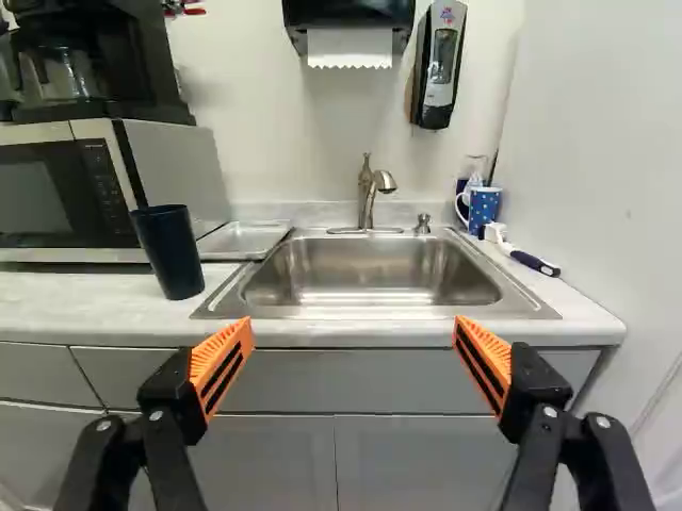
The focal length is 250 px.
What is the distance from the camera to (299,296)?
2.752 ft

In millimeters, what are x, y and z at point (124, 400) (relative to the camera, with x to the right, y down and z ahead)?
(-433, 251, 476)

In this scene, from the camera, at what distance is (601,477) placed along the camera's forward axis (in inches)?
3.28

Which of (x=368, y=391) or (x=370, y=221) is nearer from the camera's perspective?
(x=368, y=391)

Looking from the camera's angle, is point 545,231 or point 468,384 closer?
point 468,384

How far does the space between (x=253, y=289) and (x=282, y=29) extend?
763mm

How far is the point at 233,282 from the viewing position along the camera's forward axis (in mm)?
552

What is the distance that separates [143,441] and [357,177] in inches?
35.34

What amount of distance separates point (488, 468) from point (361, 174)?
0.799 m

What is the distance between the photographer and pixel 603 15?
1.376 ft

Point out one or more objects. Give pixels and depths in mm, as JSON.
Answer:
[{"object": "metal tray", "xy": [247, 236], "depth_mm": 823}, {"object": "counter", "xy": [86, 309], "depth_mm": 467}, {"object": "dark cup", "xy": [168, 257], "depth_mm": 456}]

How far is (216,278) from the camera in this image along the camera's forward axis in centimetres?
57.2

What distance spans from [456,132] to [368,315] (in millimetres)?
727

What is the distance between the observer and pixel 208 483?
556 mm

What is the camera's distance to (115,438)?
0.098 metres

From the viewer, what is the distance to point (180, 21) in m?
0.720

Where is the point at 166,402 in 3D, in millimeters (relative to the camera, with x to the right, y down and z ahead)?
(-79, 57, 107)

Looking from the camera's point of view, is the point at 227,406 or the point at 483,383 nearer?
the point at 483,383
